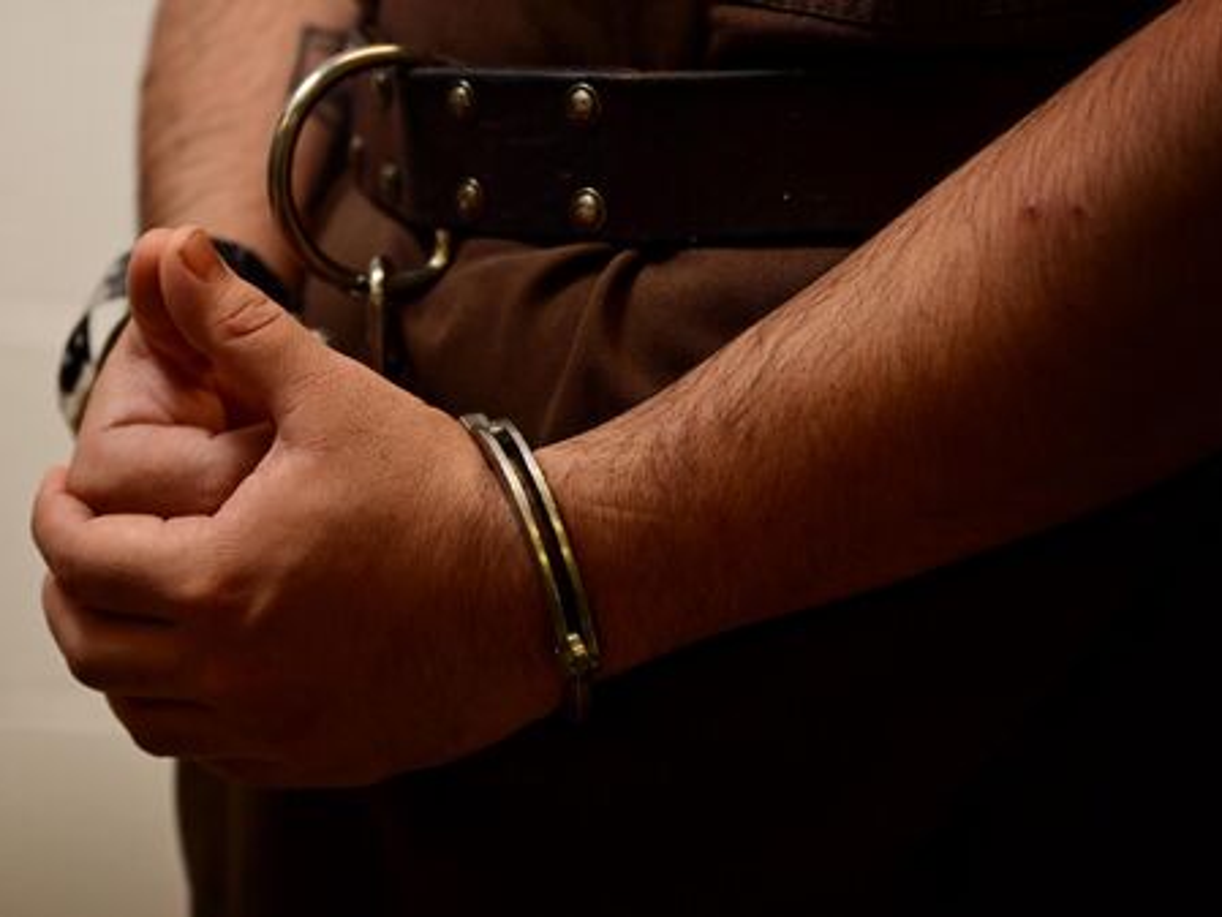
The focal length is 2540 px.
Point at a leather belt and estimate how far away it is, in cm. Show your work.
Position in the image: (679, 145)
Edge pixels: (352, 161), (1081, 63)
Span in the image = sqrt((1081 - 352)**2 + (161 - 63)**2) = 736 px
Physical span ~ 21.0 cm
Depth = focal length * physical span / span in the image = 2540 * 21.0 / 736 = 72.5 cm
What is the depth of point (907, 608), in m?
0.704
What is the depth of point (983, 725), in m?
0.709
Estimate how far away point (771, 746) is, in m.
0.718
